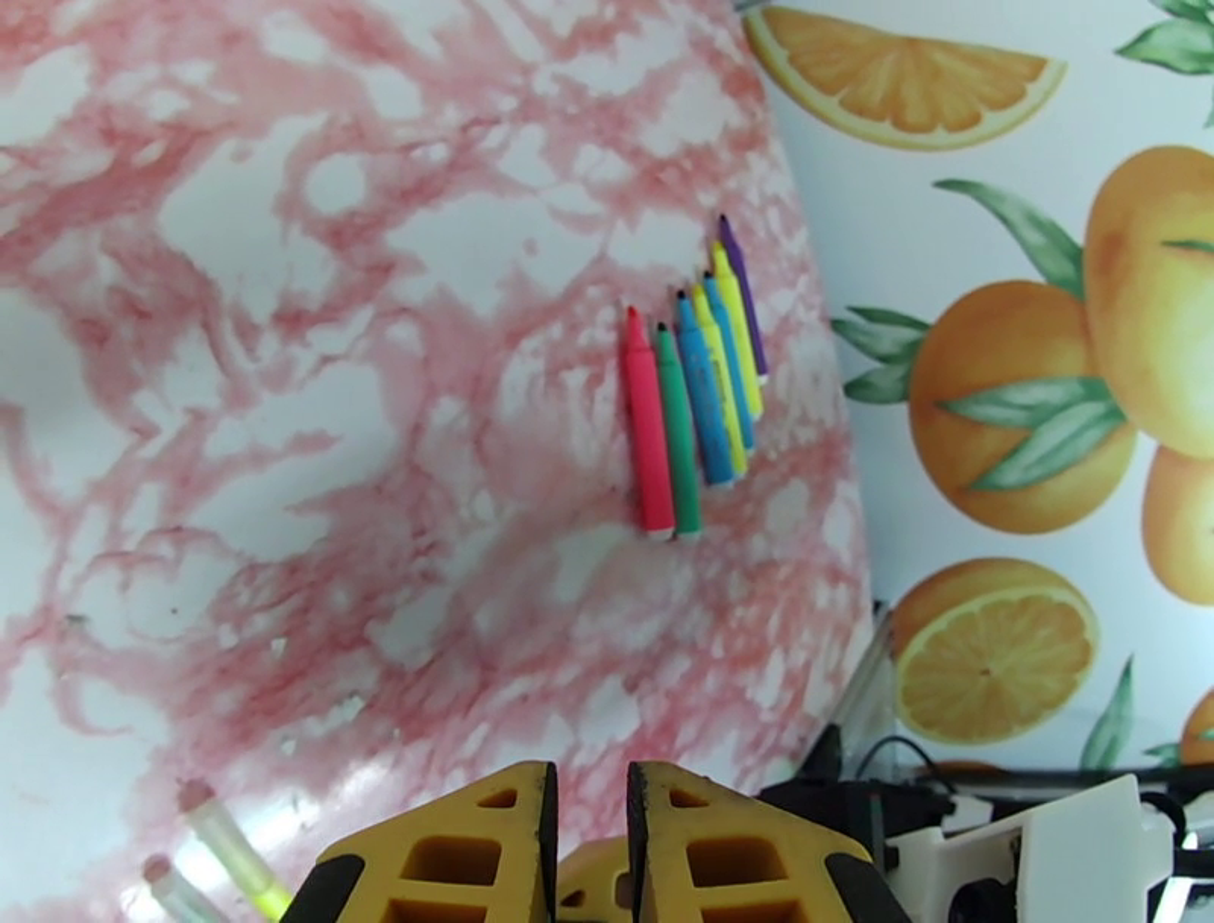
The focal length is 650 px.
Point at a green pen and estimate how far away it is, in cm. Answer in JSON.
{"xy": [676, 409], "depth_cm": 35.3}
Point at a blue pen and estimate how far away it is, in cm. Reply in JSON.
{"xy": [692, 351], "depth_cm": 37.3}
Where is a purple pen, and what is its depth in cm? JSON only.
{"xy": [727, 233], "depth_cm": 42.0}
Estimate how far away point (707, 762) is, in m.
0.386
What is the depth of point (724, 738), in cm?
40.2
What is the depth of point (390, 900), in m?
0.054
